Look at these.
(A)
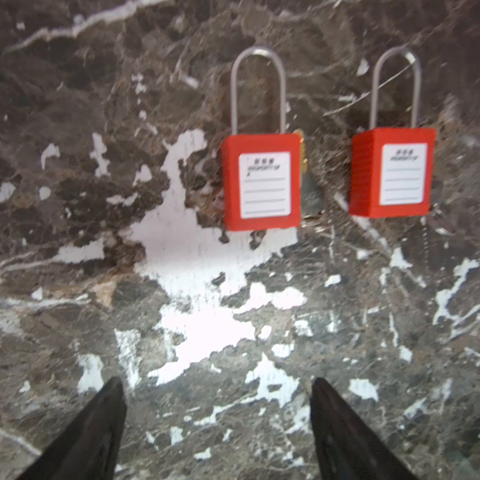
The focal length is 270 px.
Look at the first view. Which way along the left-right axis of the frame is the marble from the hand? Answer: left
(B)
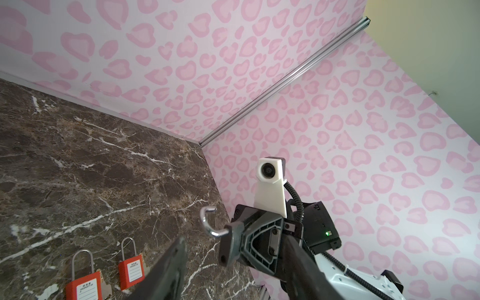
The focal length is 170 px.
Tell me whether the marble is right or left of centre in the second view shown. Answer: left
